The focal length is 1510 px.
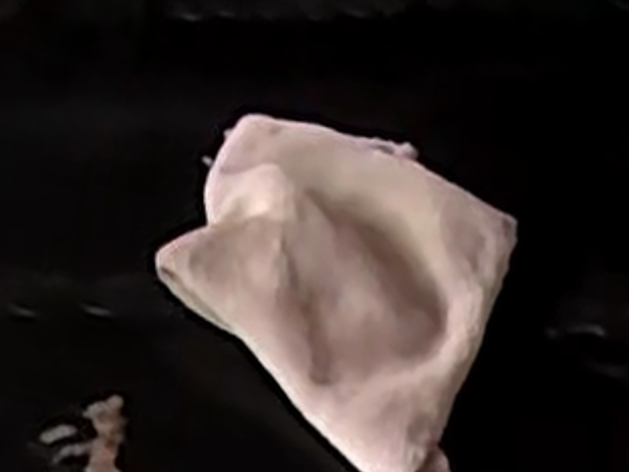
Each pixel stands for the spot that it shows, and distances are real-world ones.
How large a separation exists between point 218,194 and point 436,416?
0.500 feet

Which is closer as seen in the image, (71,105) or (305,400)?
(305,400)

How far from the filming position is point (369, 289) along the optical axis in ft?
2.050

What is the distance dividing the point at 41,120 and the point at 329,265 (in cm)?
19.5

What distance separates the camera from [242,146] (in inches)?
27.53

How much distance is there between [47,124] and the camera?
0.748 metres

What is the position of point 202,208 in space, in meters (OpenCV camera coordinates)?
(-0.049, -0.012, 0.682)

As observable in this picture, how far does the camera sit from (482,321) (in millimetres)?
626

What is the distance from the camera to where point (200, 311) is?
635 mm

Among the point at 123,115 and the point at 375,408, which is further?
the point at 123,115

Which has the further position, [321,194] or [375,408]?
[321,194]

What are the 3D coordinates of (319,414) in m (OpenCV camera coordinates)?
(0.002, 0.069, 0.599)

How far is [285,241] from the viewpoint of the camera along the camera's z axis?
2.073 feet

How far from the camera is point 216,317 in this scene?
63.0cm

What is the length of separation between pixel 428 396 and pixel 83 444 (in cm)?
13.5

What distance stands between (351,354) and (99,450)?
0.339ft

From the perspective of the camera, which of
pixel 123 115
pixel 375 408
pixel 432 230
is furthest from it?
pixel 123 115

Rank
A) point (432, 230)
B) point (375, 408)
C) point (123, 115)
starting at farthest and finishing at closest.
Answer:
point (123, 115) > point (432, 230) > point (375, 408)

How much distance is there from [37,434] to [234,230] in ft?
0.364

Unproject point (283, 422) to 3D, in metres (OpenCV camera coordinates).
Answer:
(-0.012, 0.073, 0.603)

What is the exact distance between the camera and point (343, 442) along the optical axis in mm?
589

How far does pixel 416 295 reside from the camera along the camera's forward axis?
0.631m

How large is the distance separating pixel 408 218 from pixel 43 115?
20.0 centimetres
